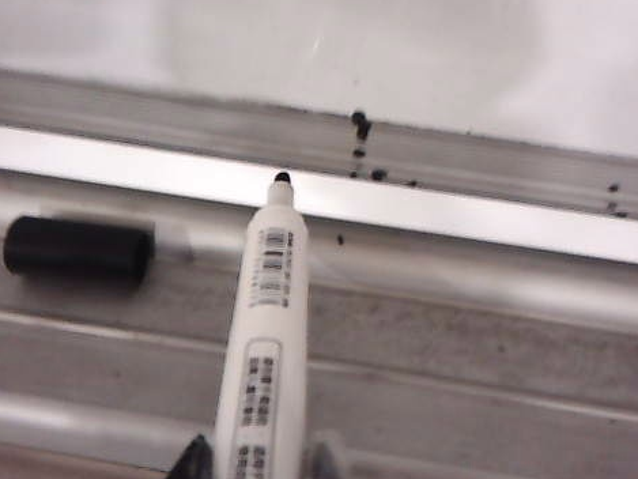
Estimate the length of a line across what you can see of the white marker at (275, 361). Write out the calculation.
True size ≈ 1.4 cm
Opposite edges: (226, 358), (304, 364)
Apparent size = √((304 - 226)² + (364 - 358)²) = 78 px
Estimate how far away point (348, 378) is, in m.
0.142
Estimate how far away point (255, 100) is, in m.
0.151
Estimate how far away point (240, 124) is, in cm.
15.4
